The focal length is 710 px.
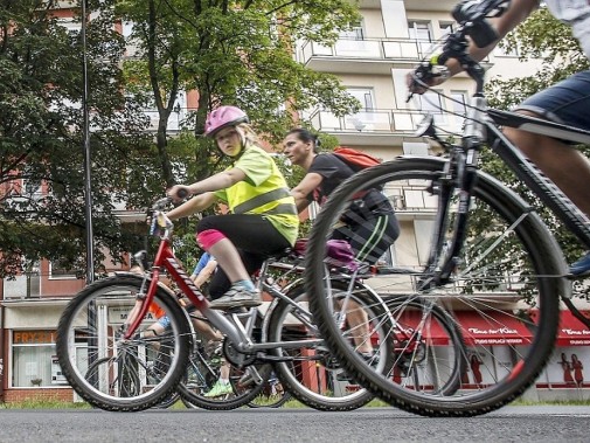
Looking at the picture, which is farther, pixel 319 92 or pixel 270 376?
pixel 319 92

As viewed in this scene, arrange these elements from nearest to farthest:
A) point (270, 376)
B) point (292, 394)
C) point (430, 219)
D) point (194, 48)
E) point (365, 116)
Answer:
point (430, 219) → point (292, 394) → point (270, 376) → point (194, 48) → point (365, 116)

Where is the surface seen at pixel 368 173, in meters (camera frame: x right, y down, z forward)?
(0.22, -0.14, 2.08)

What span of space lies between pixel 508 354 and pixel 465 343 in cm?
32

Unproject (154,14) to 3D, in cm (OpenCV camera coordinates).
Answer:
(-300, -443, 1530)

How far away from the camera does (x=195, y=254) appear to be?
43.1 ft

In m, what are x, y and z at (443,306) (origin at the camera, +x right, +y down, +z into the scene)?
(0.48, 0.27, 2.26)

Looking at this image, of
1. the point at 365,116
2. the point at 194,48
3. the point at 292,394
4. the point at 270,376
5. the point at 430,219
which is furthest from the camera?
the point at 365,116

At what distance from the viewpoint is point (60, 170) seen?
16.3m

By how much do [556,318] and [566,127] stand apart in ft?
1.94

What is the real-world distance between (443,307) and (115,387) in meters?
2.02

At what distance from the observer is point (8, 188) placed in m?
16.8

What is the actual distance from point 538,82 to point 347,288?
15462 mm

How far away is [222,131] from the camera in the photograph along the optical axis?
13.6 ft

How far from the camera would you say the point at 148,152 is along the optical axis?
16.9 m

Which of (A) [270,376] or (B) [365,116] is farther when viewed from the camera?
(B) [365,116]

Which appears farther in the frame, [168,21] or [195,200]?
[168,21]

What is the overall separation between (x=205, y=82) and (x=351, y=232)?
42.9 feet

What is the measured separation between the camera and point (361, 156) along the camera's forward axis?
455 centimetres

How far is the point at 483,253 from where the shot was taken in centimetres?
223

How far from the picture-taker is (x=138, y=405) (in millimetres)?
3524

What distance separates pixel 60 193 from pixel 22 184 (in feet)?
4.31

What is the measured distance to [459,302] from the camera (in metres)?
2.24
